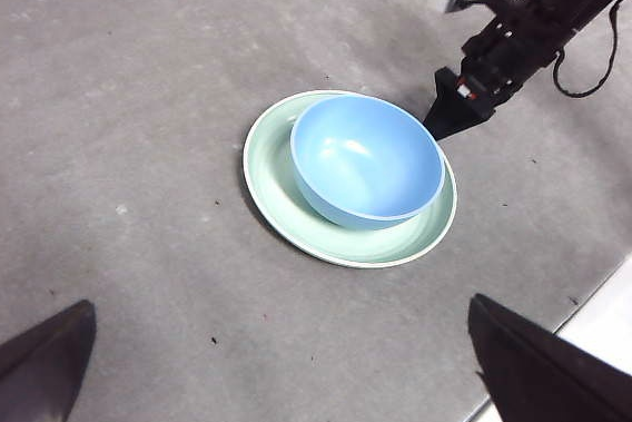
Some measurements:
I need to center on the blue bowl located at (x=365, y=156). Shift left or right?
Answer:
right
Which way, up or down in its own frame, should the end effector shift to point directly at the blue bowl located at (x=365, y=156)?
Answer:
down
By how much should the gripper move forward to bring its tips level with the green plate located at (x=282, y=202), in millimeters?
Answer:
approximately 310 millimeters
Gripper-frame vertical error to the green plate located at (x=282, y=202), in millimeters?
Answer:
96 millimeters down
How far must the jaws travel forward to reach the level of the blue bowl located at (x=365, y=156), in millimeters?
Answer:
approximately 372 millimeters
